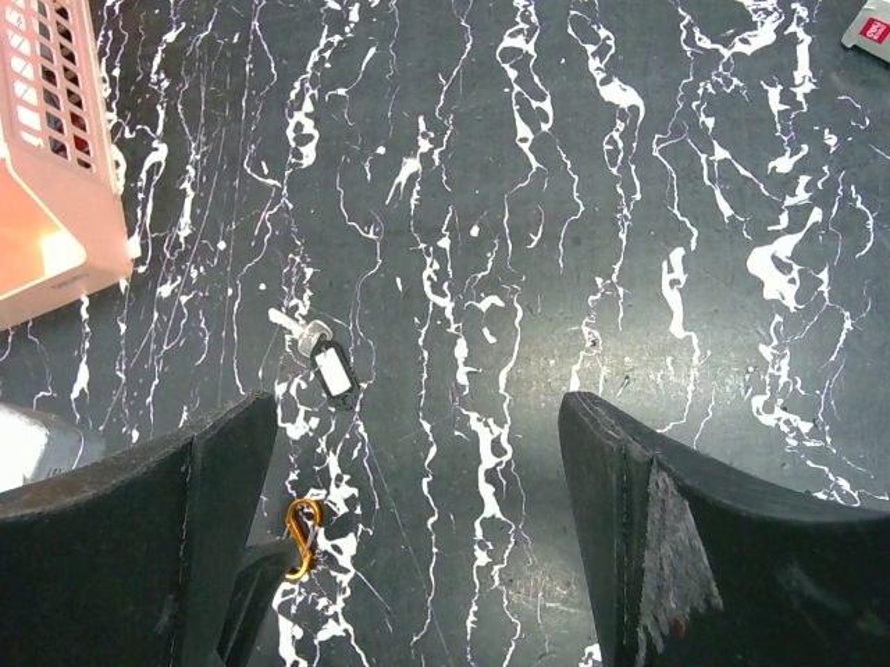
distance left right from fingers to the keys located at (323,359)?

7.0 centimeters left

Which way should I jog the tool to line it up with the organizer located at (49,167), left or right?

left

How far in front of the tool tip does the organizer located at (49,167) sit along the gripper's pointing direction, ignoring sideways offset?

25.0 centimeters

